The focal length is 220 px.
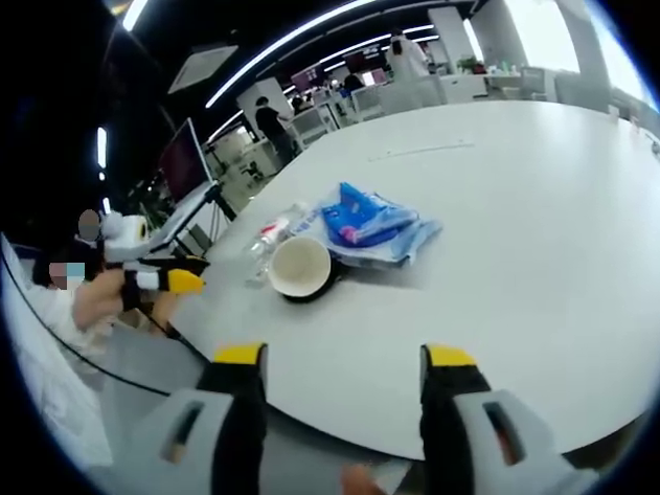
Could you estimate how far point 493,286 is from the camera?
17.8 centimetres

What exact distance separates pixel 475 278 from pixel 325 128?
3.14 meters

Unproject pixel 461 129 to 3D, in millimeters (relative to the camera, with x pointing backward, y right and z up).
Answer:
(-494, 385, 354)

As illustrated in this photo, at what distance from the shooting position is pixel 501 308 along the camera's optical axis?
0.517 ft

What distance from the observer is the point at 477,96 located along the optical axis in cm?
254.1

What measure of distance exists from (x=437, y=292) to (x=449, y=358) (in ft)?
0.46

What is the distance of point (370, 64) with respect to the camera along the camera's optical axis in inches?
94.11

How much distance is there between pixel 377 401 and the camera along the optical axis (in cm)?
15.6

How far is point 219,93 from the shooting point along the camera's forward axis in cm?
368.5

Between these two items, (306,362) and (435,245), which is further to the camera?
(435,245)

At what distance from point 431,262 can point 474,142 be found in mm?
393

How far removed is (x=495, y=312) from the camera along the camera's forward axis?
0.16 m

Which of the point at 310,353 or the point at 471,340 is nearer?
the point at 471,340

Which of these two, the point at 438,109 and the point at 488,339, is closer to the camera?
the point at 488,339

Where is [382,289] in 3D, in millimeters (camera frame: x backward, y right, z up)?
(-246, 60, -49)

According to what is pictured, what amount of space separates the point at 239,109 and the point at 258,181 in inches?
90.46

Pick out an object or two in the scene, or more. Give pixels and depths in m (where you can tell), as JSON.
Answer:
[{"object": "packet", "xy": [374, 223], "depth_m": 0.260}, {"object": "white table", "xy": [540, 206]}, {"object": "bottle", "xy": [271, 239], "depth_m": 0.362}, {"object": "cup", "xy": [299, 268], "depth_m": 0.272}]

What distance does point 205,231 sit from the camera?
1.80 m
